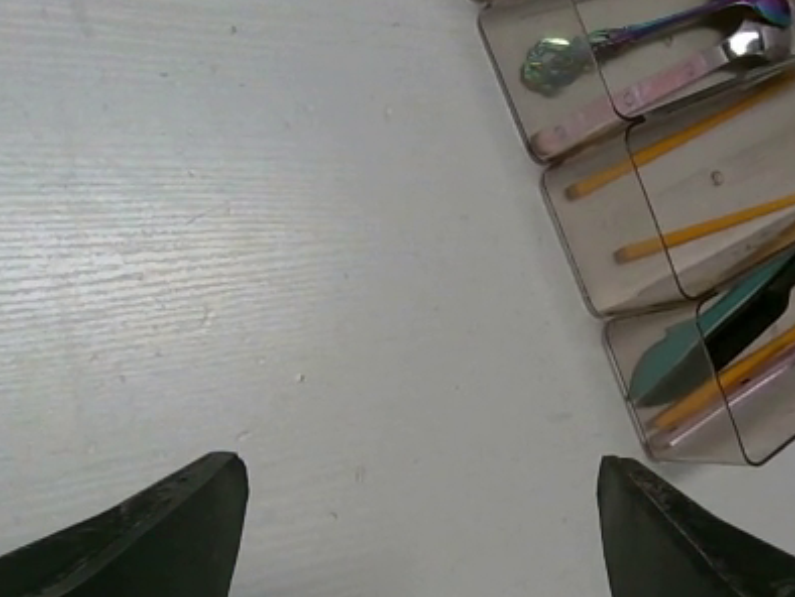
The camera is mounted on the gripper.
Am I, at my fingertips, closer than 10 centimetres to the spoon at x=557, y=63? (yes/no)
no

